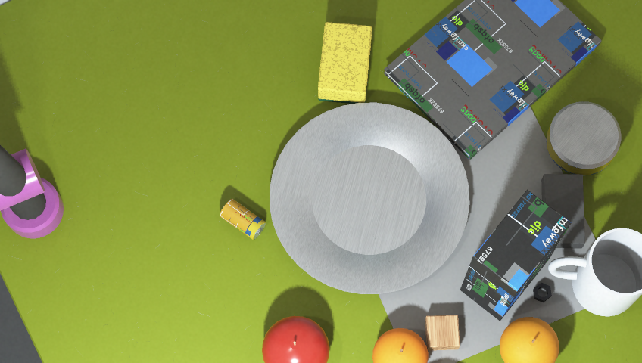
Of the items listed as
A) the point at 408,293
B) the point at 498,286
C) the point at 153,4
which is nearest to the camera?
the point at 498,286

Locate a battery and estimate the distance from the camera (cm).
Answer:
(242, 218), 161.2 cm

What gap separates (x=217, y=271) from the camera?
1.621 meters

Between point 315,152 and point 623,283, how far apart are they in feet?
1.297

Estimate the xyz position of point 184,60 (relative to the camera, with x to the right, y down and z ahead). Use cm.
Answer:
(-16.9, -15.0, 170.0)

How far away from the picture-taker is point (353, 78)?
64.91 inches

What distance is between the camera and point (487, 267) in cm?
144.8

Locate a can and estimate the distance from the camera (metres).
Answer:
(583, 138), 1.625 metres

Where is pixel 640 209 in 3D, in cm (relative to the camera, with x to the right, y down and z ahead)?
(38.1, 3.4, 163.7)

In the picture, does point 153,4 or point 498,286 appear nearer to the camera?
point 498,286

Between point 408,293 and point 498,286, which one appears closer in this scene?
point 498,286

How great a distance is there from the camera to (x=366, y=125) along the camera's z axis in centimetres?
165.9

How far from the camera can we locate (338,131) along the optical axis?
5.436 ft

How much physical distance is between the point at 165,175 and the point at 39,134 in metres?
0.164

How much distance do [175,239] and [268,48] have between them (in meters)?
0.267

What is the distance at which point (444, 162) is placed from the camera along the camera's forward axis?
164.2cm

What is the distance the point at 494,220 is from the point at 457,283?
8.9 centimetres

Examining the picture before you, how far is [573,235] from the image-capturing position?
1602mm

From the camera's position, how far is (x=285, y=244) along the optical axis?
1611mm
